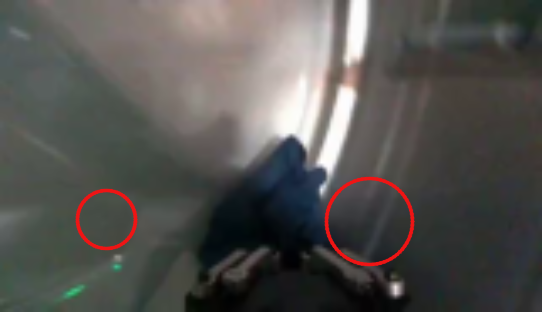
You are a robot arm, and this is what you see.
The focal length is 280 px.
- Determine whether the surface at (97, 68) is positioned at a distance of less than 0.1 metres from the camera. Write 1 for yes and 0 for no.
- 0
